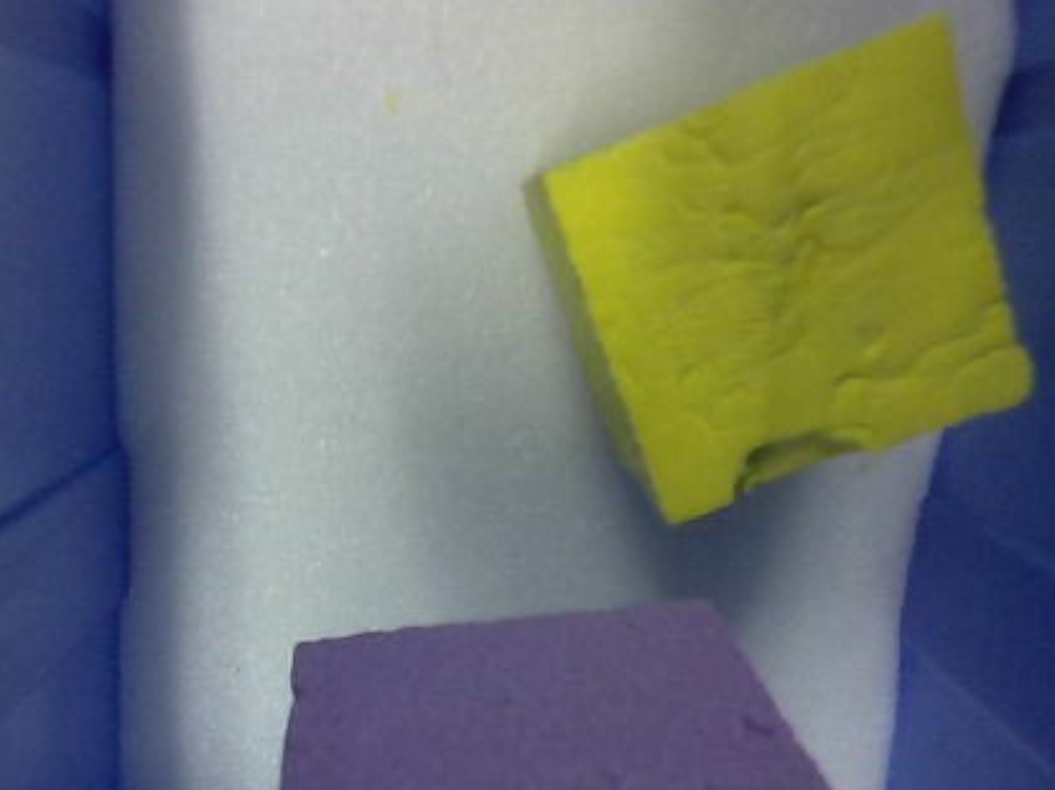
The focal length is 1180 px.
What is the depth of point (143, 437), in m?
0.240
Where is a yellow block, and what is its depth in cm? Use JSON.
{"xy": [781, 281], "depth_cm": 17.7}
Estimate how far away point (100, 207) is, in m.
0.223
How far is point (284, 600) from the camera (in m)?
0.248
